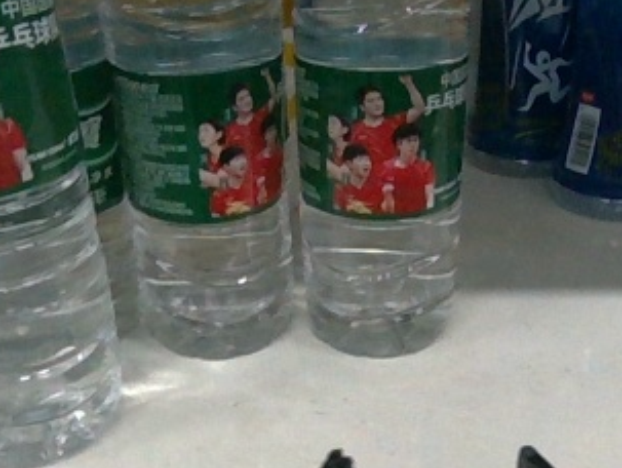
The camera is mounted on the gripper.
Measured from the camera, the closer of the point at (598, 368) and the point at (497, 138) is the point at (598, 368).
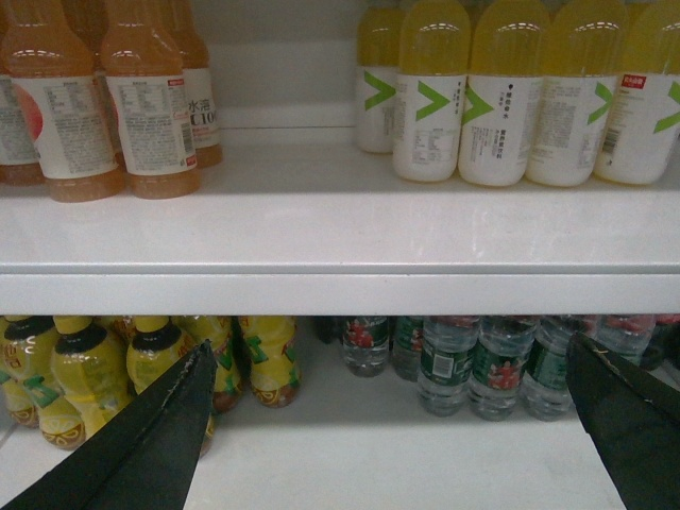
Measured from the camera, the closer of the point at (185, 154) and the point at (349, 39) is the point at (185, 154).
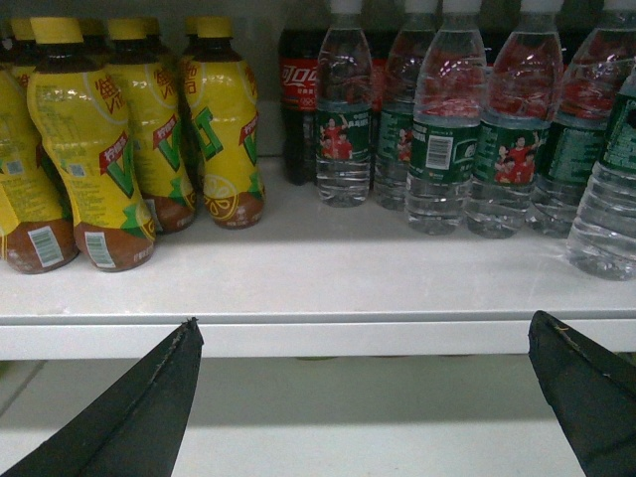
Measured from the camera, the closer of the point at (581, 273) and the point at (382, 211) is the point at (581, 273).
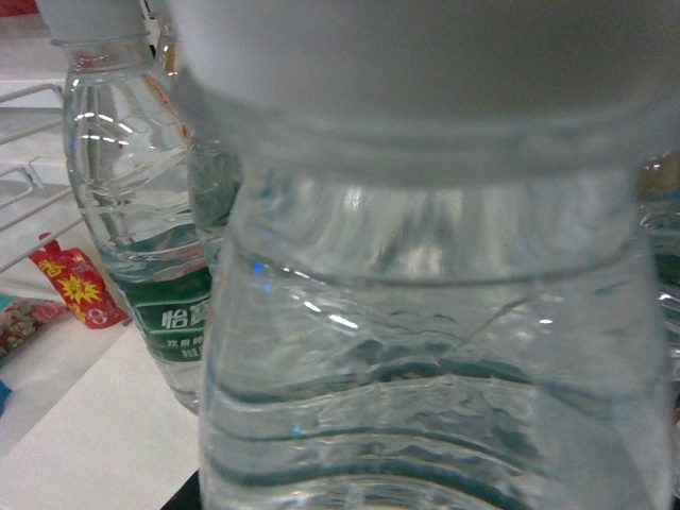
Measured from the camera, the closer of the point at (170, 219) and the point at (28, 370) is the point at (170, 219).
